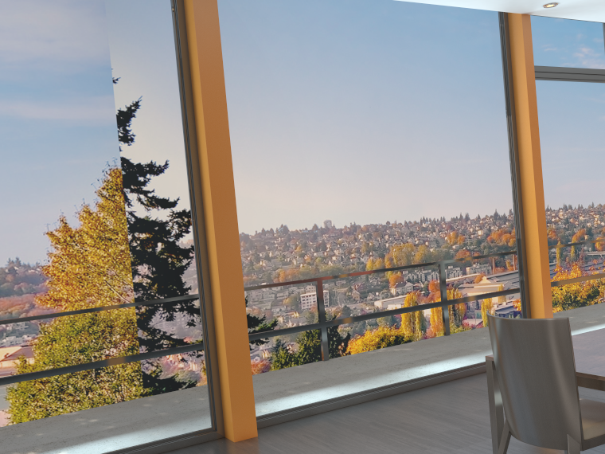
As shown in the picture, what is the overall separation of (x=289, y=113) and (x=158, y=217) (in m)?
1.28

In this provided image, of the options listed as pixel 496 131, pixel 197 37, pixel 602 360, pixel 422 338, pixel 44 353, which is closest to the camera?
pixel 602 360

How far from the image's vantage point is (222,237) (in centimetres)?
484

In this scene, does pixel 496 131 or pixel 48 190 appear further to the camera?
pixel 496 131

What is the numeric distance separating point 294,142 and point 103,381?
2.19m

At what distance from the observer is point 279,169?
17.4ft

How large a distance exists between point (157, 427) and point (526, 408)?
2.68 metres

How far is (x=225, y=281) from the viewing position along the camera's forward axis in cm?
484

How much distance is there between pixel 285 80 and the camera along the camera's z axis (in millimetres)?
5343

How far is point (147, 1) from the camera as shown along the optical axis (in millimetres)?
4859

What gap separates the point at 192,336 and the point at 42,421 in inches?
42.4

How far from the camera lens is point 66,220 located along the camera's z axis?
4550 millimetres

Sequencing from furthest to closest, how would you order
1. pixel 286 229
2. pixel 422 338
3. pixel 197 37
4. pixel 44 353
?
1. pixel 422 338
2. pixel 286 229
3. pixel 197 37
4. pixel 44 353

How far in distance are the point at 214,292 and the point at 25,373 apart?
4.23 ft

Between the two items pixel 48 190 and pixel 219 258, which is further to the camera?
pixel 219 258

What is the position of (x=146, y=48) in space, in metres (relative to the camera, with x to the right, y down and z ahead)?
(-1.05, -1.20, 4.85)

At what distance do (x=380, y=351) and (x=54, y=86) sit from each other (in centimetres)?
310

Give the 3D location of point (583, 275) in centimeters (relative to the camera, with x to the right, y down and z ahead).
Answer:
(278, 48, 686)

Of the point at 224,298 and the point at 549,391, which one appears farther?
the point at 224,298

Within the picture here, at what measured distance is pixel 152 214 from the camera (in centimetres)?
482

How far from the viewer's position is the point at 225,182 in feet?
16.0

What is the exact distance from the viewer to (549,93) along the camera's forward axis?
22.0ft

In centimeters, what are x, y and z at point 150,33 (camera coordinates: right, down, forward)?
(-103, -130, 486)
